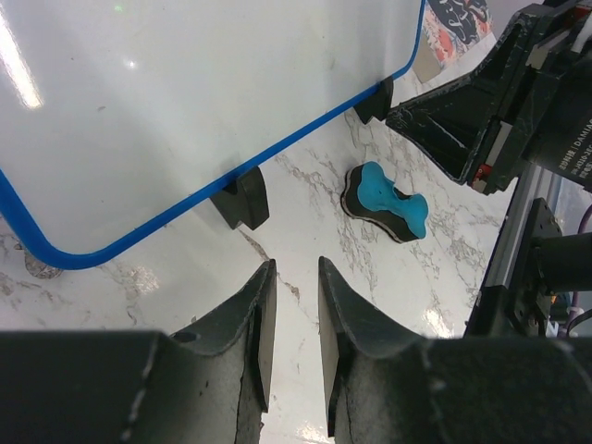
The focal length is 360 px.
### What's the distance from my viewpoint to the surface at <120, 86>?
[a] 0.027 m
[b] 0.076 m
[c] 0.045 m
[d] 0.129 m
d

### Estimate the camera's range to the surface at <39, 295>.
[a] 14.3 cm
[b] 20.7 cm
a

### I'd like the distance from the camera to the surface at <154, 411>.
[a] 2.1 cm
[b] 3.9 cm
b

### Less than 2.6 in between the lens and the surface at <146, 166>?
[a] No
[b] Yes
a

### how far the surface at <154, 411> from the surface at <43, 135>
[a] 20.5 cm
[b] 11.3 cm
b

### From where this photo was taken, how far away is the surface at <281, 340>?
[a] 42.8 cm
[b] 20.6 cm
b

